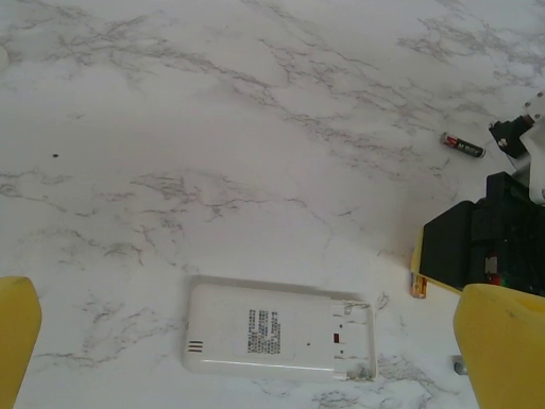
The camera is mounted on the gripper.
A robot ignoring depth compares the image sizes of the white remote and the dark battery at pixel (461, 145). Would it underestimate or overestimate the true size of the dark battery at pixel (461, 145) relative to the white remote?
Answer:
underestimate
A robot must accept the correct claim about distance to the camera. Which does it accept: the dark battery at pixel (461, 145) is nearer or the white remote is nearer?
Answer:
the white remote is nearer
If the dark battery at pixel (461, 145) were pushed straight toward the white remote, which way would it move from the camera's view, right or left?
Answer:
left
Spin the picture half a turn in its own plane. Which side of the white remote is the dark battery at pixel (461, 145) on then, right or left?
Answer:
left
